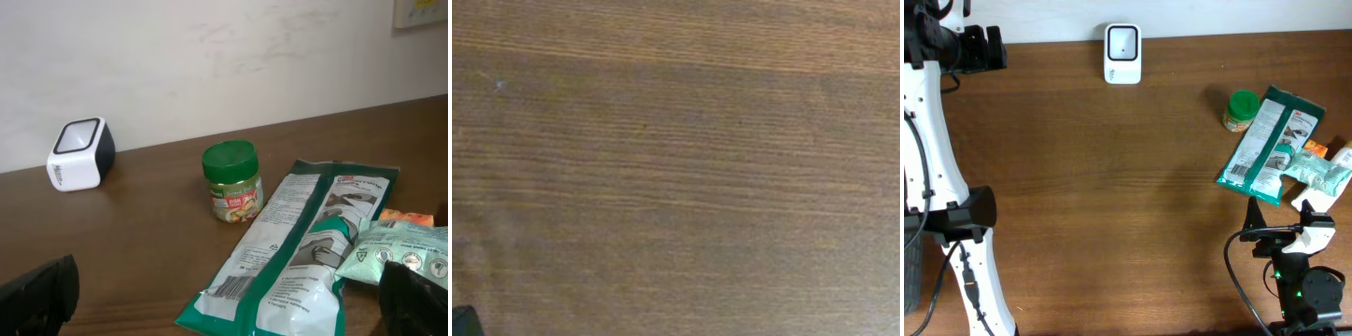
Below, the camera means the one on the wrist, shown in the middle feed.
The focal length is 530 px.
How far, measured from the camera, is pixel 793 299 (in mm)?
379

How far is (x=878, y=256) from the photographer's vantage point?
0.38m

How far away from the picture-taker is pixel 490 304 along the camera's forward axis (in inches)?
15.09

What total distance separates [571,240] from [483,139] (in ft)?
0.31

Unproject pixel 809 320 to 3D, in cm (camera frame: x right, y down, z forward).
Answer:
(9.7, 11.0, 37.8)

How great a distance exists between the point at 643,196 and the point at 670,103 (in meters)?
0.07

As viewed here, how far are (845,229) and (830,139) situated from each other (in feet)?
0.22

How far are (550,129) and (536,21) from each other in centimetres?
7.9

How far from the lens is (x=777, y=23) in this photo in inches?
15.35

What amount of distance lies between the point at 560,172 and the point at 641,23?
122 millimetres

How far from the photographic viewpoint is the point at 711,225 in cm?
38.3

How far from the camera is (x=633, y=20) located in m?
0.39

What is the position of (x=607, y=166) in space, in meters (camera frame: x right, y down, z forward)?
(-0.047, -0.001, 0.387)

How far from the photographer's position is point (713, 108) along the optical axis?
1.271 ft

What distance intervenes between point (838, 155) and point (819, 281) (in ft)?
0.31

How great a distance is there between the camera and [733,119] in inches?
15.22

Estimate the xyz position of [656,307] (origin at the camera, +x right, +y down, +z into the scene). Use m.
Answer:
(-0.012, 0.098, 0.381)

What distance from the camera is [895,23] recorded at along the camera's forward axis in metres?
0.39
